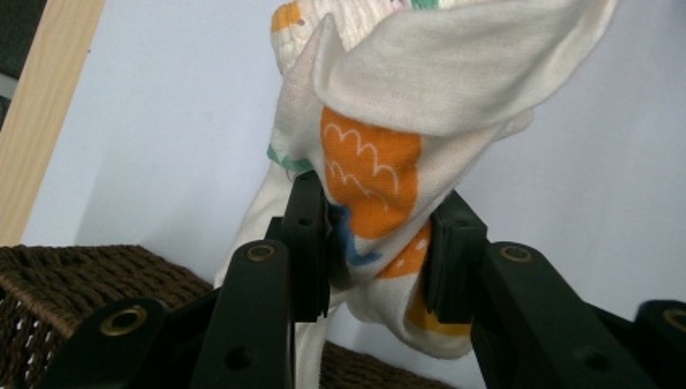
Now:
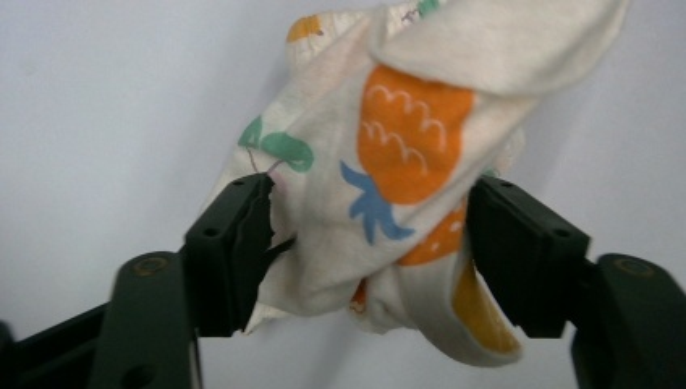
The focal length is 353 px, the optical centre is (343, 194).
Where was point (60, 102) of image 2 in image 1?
[230, 133]
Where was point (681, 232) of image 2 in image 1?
[615, 148]
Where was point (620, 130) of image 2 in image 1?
[562, 93]
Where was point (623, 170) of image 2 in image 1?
[569, 117]
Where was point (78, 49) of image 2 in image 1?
[237, 103]
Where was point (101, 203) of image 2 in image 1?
[257, 186]
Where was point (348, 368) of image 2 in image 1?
hidden
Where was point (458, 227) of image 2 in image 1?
moved
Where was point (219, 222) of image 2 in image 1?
on the gripper
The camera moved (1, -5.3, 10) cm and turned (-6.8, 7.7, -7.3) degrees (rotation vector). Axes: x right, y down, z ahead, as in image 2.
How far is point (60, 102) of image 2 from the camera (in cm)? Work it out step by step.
Same point in image 1: (230, 133)
Lens distortion: small
Without the rotation = (230, 133) rotated by (6.8, -7.7, 7.3) degrees = (183, 66)
Disparity in x = 183 - 60 = 123 px
Pixels from centre = 183 - 343 = -160 px
Depth = (focal length * move right - pixels from centre * move ahead) / disparity = (353 * 1 - (-160) * 10) / 123 = (353 - (-1600)) / 123 = 1953 / 123 = 15.9 cm
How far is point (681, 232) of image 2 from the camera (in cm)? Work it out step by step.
Same point in image 1: (615, 148)
Lens distortion: small
Without the rotation = (615, 148) rotated by (6.8, -7.7, 7.3) degrees = (555, 141)
Disparity in x = 555 - 681 = -126 px
Pixels from centre = 555 - 343 = 212 px
Depth = (focal length * move right - pixels from centre * move ahead) / disparity = (353 * 1 - 212 * 10) / (-126) = (353 - 2120) / (-126) = -1767 / (-126) = 14.0 cm
